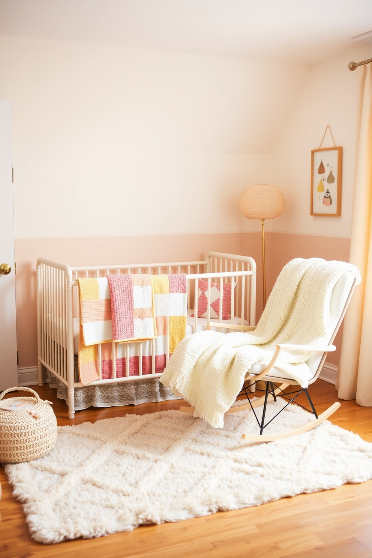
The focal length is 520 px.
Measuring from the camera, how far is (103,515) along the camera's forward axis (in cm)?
180

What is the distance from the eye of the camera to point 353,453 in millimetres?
2270

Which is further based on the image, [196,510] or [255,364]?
[255,364]

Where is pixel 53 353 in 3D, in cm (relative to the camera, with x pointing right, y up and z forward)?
(-77, -43, 300)

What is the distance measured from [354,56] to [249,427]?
2.22 m

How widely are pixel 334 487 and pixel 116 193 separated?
2.21 metres

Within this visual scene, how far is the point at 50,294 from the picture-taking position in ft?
9.75

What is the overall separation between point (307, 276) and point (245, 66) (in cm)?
148

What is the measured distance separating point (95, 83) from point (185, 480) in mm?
2250

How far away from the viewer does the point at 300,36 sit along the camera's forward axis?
9.27 feet

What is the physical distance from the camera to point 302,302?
265 centimetres

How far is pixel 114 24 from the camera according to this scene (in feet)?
8.52

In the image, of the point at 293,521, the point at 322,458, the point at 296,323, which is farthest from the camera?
the point at 296,323

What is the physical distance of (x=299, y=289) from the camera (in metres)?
2.72

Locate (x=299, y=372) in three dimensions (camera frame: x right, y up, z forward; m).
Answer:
(0.51, -0.42, 2.36)

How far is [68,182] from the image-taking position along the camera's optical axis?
3252 millimetres

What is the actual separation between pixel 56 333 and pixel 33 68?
1.48 meters

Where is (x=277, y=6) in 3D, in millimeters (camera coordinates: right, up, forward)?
(422, 1258, 2395)

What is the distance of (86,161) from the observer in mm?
3277

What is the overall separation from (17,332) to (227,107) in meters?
2.01

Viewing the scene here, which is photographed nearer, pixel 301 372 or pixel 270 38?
pixel 301 372

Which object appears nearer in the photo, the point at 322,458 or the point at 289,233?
the point at 322,458

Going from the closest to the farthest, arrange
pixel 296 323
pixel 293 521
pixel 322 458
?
pixel 293 521 → pixel 322 458 → pixel 296 323
